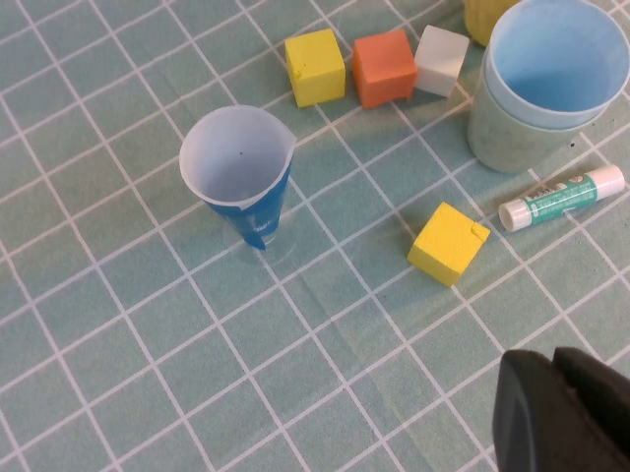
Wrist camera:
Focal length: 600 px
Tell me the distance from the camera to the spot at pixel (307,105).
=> 44.0 centimeters or so.
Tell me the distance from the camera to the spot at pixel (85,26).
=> 46.6 centimeters or so.
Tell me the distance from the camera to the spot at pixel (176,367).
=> 38.5 centimeters or so.
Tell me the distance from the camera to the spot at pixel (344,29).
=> 46.1 centimeters or so.
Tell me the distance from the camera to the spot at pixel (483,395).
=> 37.8 centimeters or so.
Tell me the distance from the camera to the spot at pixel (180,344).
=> 39.0 centimeters or so.
